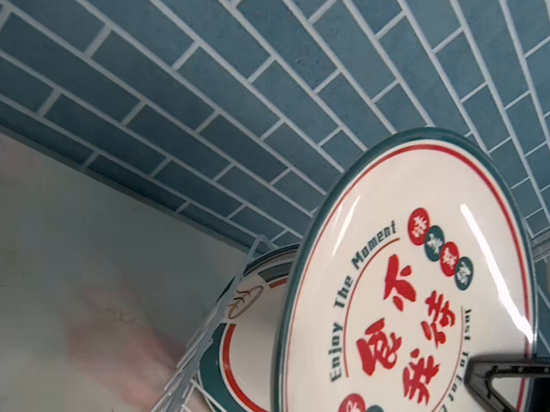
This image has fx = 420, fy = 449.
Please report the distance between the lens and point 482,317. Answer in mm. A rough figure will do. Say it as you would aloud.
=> Two hundred thirty-four millimetres
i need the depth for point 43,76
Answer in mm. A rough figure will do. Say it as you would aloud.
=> Four hundred sixteen millimetres
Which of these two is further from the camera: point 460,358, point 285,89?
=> Point 285,89
